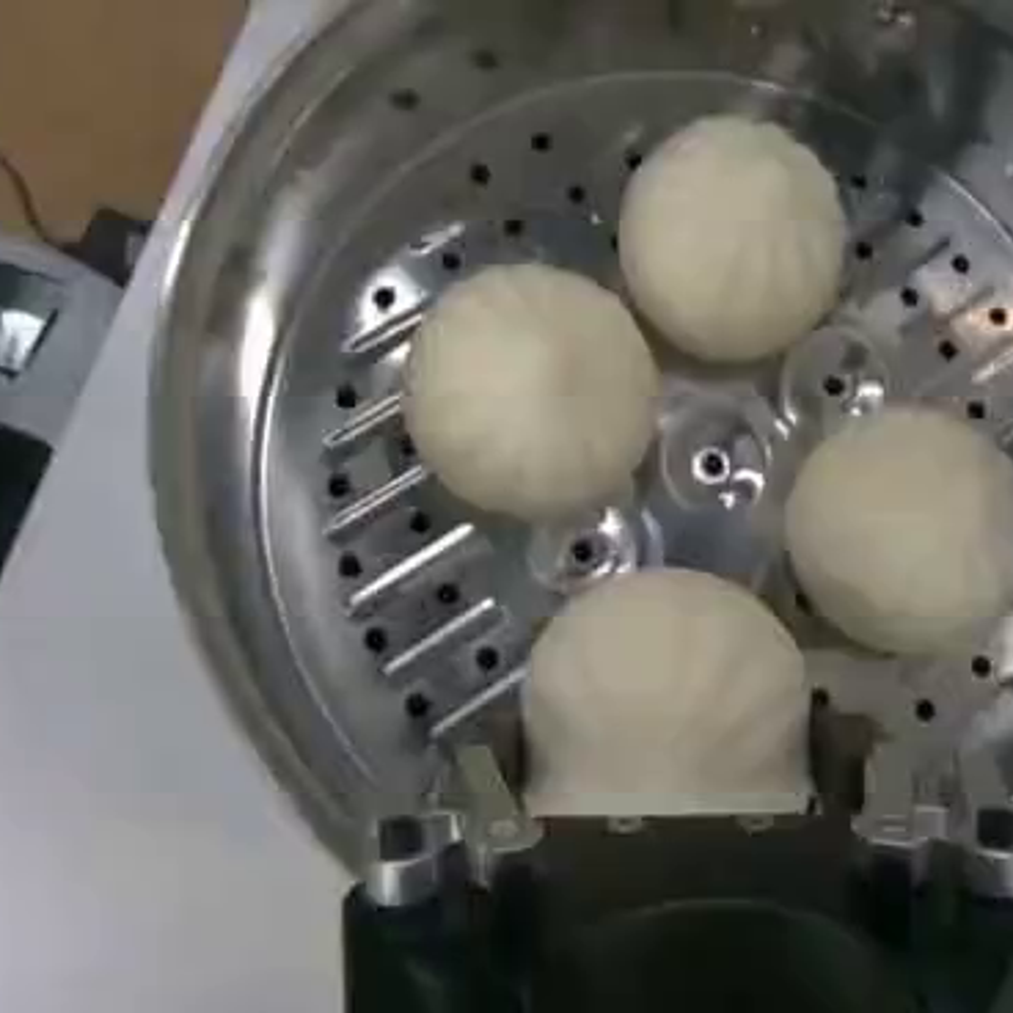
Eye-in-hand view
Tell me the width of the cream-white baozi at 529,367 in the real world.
68 millimeters

